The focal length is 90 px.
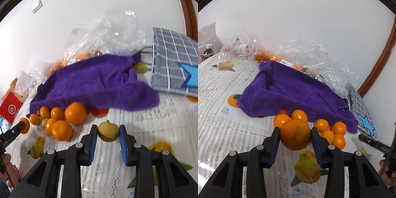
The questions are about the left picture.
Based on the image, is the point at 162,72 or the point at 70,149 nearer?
the point at 70,149

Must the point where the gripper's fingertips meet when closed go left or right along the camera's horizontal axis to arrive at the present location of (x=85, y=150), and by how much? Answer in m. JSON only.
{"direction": "left", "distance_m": 0.026}

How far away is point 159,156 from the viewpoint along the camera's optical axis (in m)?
0.057

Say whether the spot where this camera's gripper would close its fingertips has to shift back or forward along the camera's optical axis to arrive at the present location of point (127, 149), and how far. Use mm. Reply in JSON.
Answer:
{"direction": "back", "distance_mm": 59}

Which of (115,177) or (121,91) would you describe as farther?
(121,91)

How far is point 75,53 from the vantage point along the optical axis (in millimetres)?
433

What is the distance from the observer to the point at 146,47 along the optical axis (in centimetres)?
29.9

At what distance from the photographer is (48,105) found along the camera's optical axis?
0.226 meters

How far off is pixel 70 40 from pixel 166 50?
435mm

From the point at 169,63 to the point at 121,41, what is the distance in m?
0.186

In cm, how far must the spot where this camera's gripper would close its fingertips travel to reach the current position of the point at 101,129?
2.5

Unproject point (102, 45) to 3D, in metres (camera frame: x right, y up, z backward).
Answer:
(0.009, 0.210, -0.329)

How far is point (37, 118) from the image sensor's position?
22.3 cm

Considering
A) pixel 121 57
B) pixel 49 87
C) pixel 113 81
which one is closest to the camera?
pixel 113 81

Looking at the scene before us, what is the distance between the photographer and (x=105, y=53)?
31.4 cm

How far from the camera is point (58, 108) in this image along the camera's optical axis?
0.198 m

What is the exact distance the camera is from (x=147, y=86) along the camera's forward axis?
14.4 centimetres

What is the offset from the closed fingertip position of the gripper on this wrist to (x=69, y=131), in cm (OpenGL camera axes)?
(-6.6, -1.4, -2.7)

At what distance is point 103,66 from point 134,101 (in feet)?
0.662

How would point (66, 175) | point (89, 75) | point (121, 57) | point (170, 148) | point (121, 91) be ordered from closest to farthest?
1. point (66, 175)
2. point (170, 148)
3. point (121, 91)
4. point (121, 57)
5. point (89, 75)

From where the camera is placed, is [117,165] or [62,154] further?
[117,165]

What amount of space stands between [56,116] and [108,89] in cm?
12.9

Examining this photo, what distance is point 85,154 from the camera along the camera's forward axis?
68 millimetres

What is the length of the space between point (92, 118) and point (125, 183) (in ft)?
0.425

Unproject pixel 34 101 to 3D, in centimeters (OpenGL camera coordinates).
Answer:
(-23.1, -0.5, -27.6)

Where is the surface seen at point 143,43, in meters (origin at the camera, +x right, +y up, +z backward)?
(0.134, 0.178, -0.232)

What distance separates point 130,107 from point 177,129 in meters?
0.089
